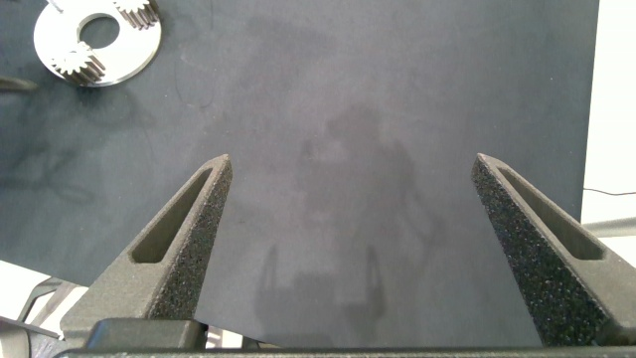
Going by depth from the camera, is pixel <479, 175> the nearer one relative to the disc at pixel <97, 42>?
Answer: Yes
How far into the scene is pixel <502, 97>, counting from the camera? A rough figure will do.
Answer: Around 0.39 m
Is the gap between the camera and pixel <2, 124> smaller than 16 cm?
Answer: No
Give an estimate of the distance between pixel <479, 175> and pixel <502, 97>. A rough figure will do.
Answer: Around 0.33 m
